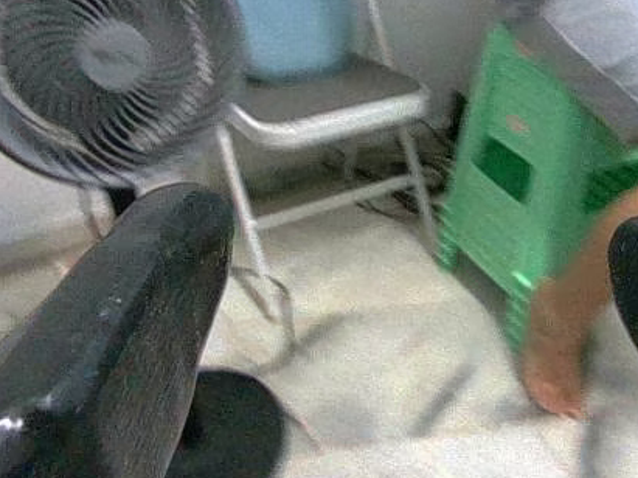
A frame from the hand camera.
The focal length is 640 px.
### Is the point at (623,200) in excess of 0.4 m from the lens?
Yes.

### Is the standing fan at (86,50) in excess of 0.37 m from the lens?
Yes.

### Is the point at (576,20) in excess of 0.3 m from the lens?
Yes.

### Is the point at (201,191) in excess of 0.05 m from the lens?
Yes.

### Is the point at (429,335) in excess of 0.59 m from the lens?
Yes.

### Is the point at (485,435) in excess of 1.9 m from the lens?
No.

